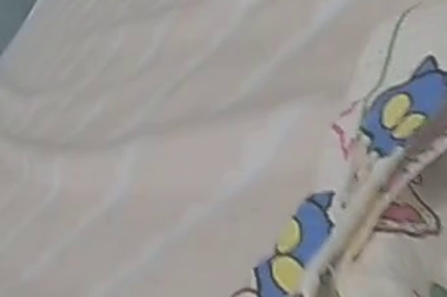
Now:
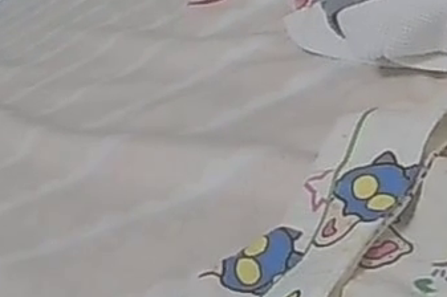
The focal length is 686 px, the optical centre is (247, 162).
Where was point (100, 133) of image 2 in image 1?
[125, 141]
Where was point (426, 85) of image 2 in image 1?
out of view
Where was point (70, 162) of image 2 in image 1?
[101, 185]
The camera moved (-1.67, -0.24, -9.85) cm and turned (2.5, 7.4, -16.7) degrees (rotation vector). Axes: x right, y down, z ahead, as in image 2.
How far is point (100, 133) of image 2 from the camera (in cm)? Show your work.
Same point in image 1: (125, 141)
Lens distortion: small
Corrected for the turn = (125, 141) rotated by (-2.5, -7.4, 16.7) degrees = (40, 122)
Parallax in x = 40 - 100 = -60 px
Pixels from centre = 40 - 247 = -207 px
Depth = (focal length * move right - pixels from centre * move ahead) / parallax = (686 * (-1.67) - (-207) * (-9.85)) / (-60) = (-1145.62 - 2038.95) / (-60) = -3184.57 / (-60) = 53.1 cm
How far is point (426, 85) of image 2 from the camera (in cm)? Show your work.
Same point in image 1: out of view, so can't triangulate
Estimated depth ≈ 35.7 cm
